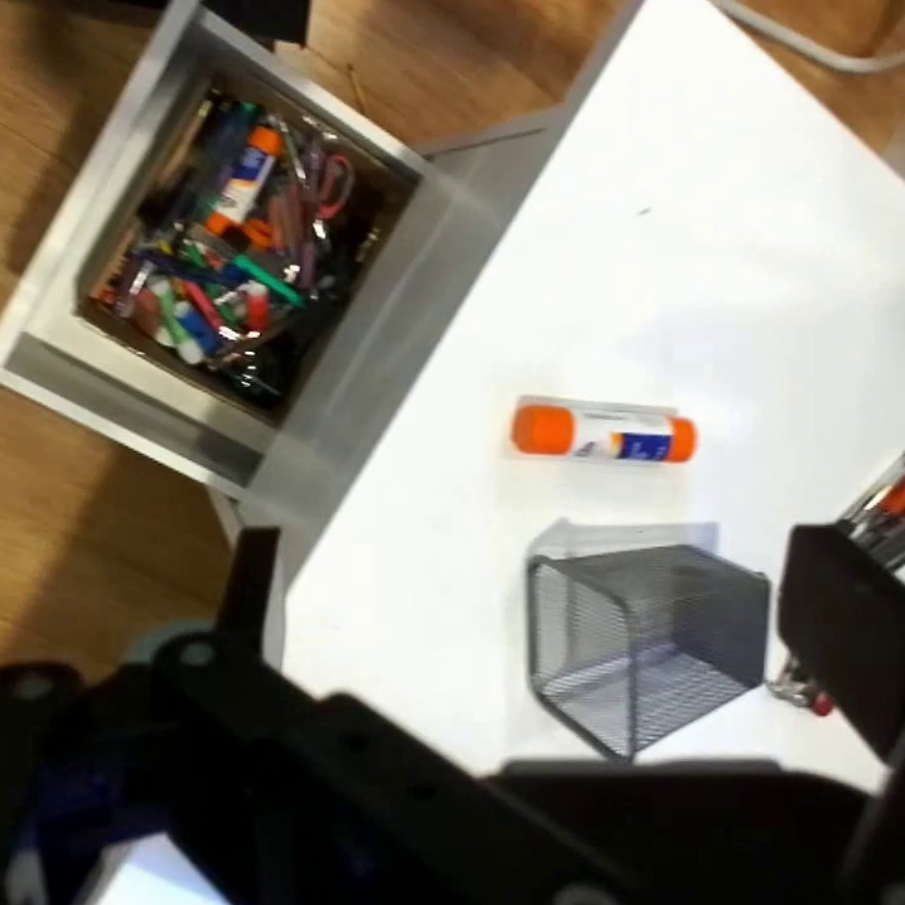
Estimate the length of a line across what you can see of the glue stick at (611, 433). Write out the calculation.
True size ≈ 10.4 cm
Opposite edges: (514, 423), (694, 442)
Size in pixels = √((694 - 514)² + (442 - 423)²) = 181 px
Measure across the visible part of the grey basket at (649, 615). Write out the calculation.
True size ≈ 15.1 cm
Opposite edges: (531, 655), (765, 648)
Size in pixels = √((765 - 531)² + (655 - 648)²) = 234 px
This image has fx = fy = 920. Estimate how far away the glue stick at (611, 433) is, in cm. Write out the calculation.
Distance = focal length · true size / size in pixels = 920 · 10.4 / 181 = 52.9 cm
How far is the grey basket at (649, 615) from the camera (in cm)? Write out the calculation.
Distance = focal length · true size / size in pixels = 920 · 15.1 / 234 = 59.4 cm
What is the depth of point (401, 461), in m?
0.513
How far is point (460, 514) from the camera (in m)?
0.527
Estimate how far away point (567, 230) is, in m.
0.508
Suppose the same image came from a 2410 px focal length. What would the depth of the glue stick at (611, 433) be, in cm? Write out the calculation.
Distance = focal length · true size / size in pixels = 2410 · 10.4 / 181 = 138.5 cm
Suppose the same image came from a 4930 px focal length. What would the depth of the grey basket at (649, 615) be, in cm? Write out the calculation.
Distance = focal length · true size / size in pixels = 4930 · 15.1 / 234 = 318.1 cm
